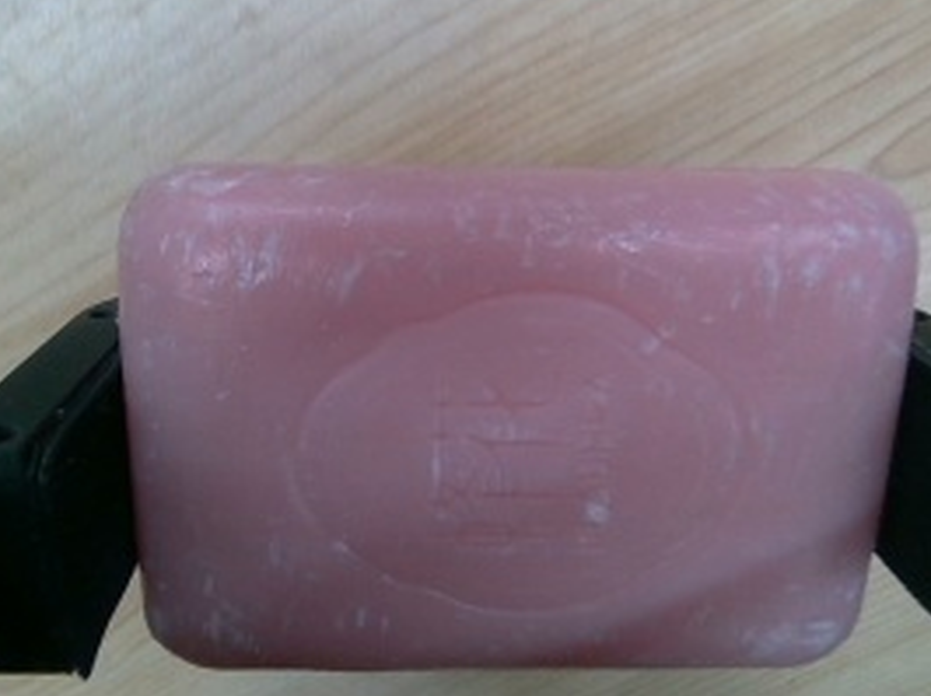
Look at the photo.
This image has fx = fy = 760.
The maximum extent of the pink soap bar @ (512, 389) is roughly 7.1 cm.
